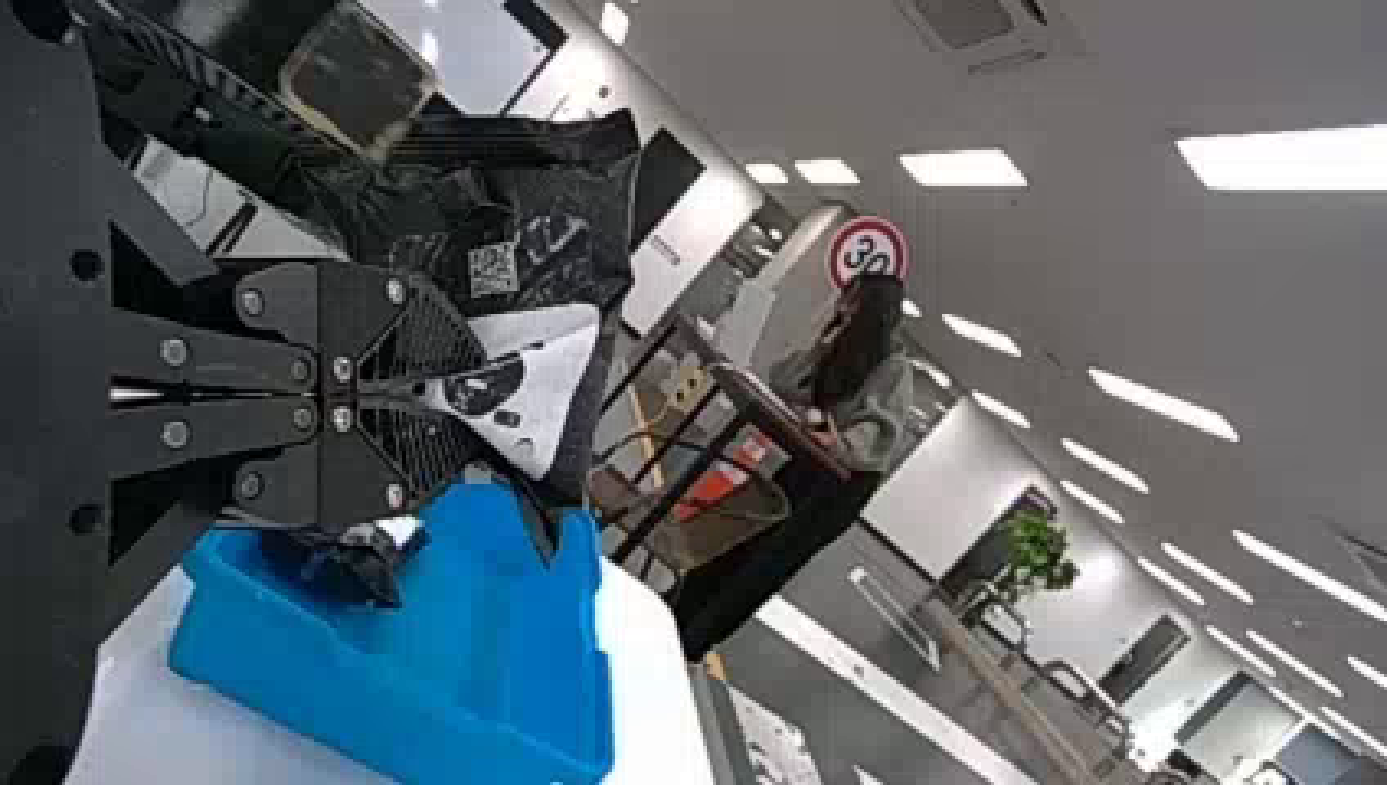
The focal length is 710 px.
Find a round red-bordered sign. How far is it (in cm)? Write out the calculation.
Pixel: (845, 246)
Endpoints: (831, 254), (905, 243)
Apparent size = √((905 - 831)² + (254 - 243)²) = 75 px
Actual size ≈ 37.8 cm
Depth = focal length × actual size / apparent size = 710 × 37.8 / 75 = 357.8 cm
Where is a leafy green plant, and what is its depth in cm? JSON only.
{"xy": [1035, 551], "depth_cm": 650.3}
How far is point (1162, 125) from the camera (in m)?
2.67
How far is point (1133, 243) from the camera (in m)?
3.42
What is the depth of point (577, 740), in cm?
39.9
